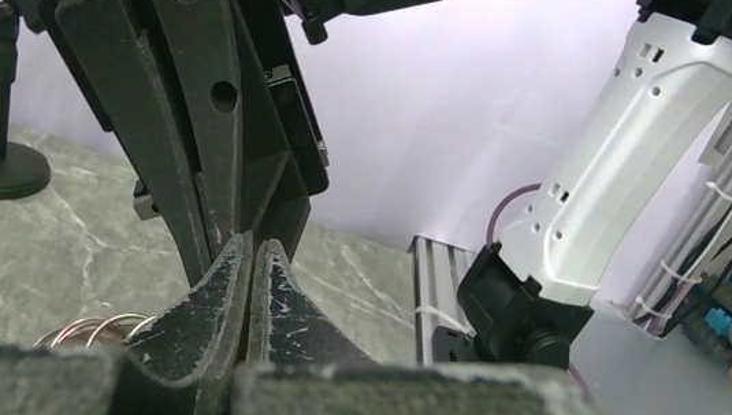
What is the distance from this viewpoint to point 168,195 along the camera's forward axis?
16.9 centimetres

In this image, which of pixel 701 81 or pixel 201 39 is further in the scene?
pixel 701 81

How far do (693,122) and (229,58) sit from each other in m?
0.327

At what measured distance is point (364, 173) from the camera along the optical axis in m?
0.752

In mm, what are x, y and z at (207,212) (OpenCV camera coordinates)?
(-47, 2, 169)

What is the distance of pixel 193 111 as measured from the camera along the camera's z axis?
0.555 feet

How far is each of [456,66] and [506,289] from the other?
32.6 centimetres

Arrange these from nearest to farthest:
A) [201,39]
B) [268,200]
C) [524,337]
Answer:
[201,39] → [268,200] → [524,337]

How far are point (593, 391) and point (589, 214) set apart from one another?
280 millimetres

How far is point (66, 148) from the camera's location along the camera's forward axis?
2.253 feet

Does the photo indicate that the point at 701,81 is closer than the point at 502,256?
Yes

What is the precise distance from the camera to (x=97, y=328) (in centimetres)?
44.5

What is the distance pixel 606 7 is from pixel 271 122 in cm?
57.4

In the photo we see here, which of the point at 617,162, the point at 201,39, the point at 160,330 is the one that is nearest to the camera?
the point at 160,330

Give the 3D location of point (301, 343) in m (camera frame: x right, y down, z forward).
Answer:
(-0.009, 0.019, 0.083)

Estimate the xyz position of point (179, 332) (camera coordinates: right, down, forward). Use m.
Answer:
(-0.027, 0.018, 0.084)

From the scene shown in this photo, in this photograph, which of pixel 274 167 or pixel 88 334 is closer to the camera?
pixel 274 167

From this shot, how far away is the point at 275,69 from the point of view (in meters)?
0.205

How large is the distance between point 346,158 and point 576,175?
36.6 centimetres

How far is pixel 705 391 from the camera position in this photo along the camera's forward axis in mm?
697

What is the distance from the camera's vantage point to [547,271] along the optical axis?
1.405 feet

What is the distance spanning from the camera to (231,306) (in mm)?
97

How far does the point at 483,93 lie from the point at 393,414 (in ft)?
2.294
